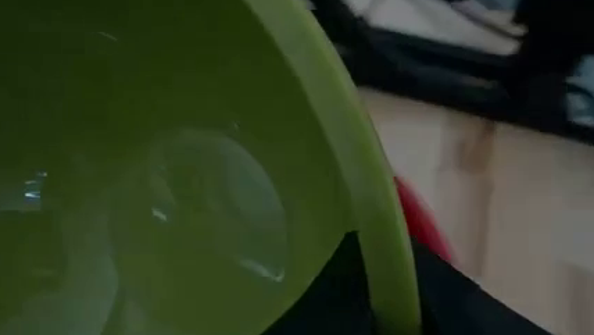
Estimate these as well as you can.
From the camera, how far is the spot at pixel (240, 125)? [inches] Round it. 5 in
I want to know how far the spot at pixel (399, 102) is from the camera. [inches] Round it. 17 in
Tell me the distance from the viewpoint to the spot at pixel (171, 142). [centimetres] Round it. 14 cm
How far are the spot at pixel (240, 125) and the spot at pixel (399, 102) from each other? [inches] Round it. 13 in
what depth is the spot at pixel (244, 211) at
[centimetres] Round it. 14 cm
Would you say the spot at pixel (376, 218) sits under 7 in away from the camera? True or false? True
